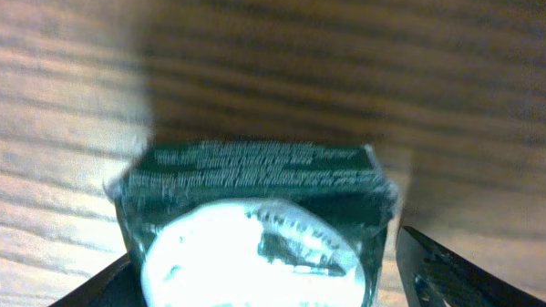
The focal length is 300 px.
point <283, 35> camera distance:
7.4 centimeters
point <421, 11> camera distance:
7.2 centimeters
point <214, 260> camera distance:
7.0 centimeters
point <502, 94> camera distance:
8.0 centimeters
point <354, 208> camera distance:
7.3 centimeters
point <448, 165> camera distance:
8.9 centimeters
